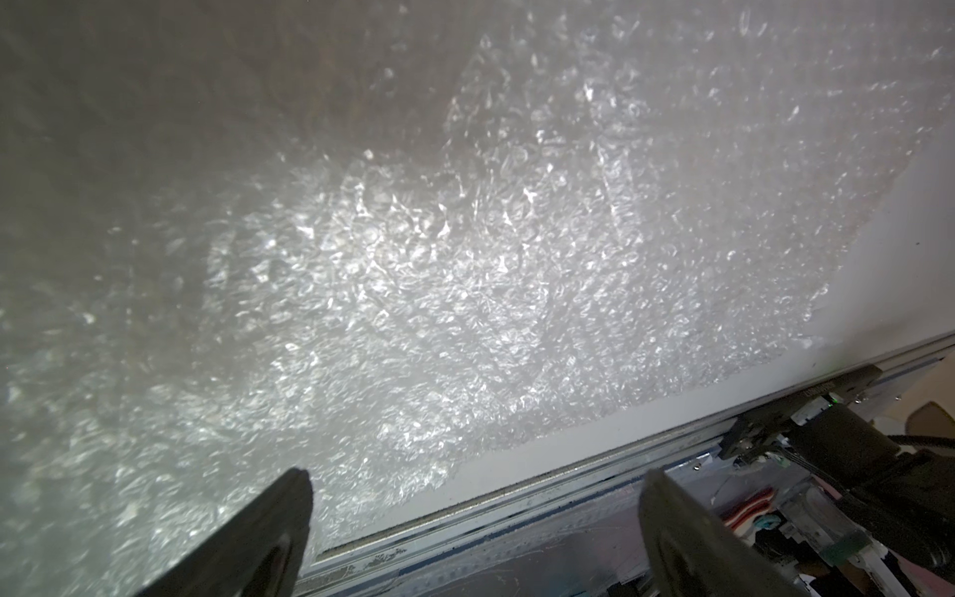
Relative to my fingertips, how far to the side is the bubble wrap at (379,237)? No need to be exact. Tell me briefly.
For the bubble wrap: 3 cm to the left.
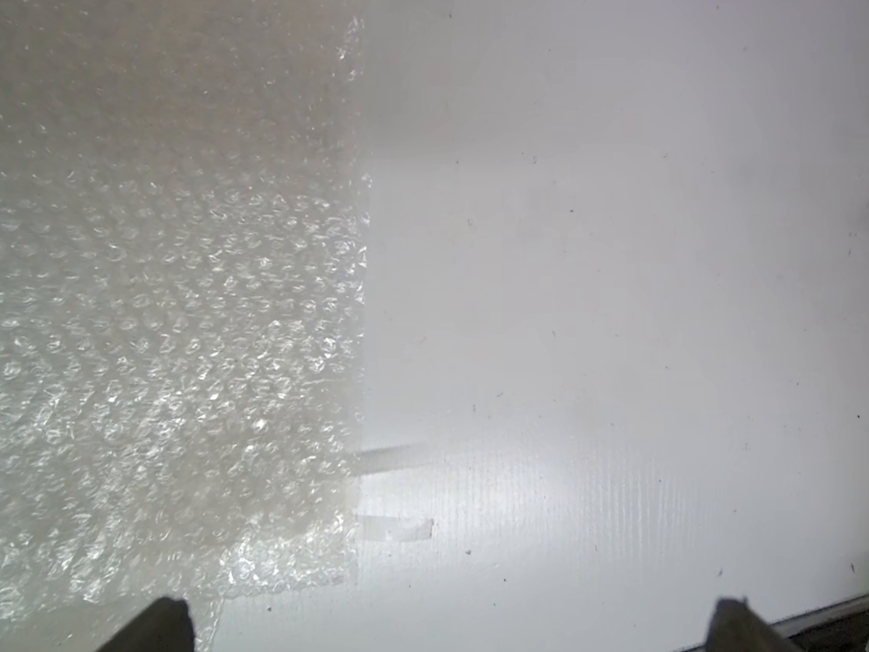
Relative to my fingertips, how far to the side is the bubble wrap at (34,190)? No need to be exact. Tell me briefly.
For the bubble wrap at (34,190): 18 cm to the left.
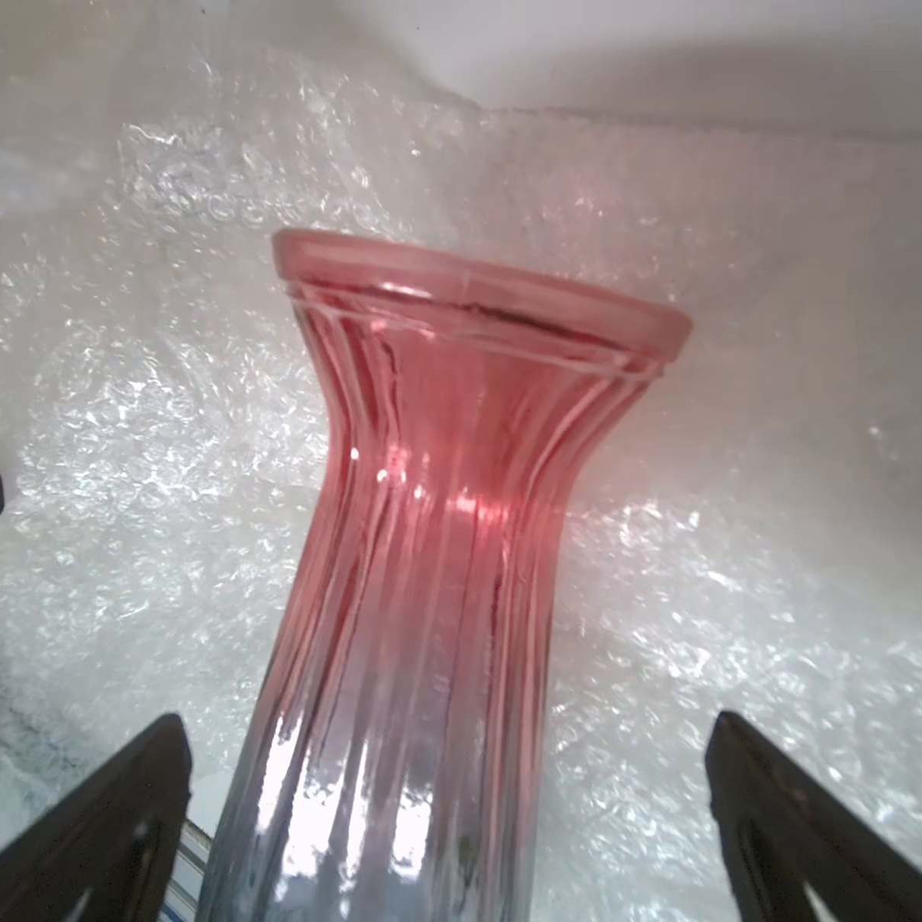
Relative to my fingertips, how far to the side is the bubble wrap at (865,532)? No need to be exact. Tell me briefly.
For the bubble wrap: 11 cm to the right.
